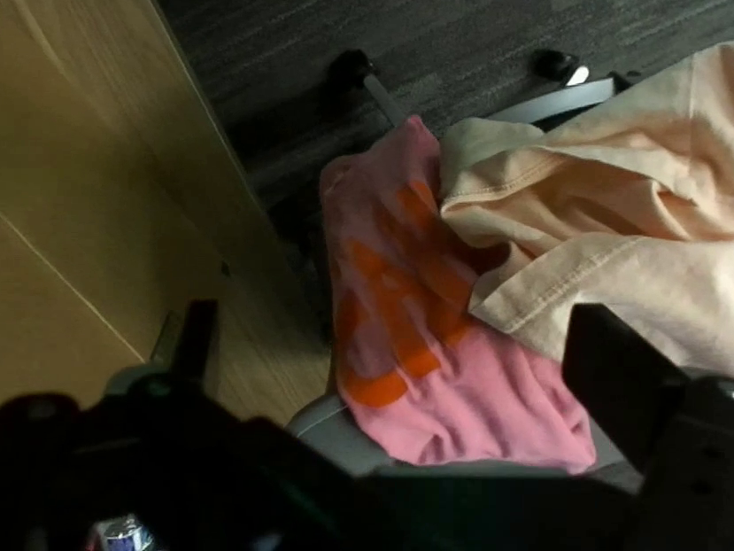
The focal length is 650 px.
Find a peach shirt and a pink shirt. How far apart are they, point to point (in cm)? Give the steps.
Peach shirt: pixel (703, 206), depth ≈ 28.6 cm
Pink shirt: pixel (482, 400), depth ≈ 33.0 cm
Offset across the image ≈ 12.8 cm
Depth offset = 33.0 - 28.6 = 4.4 cm
Straight-line distance = √(offset across the image² + depth offset²) = √(12.8² + 4.4²) = 13.5 cm
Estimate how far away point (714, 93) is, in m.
0.304
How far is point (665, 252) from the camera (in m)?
0.274
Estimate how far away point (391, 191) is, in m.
0.411
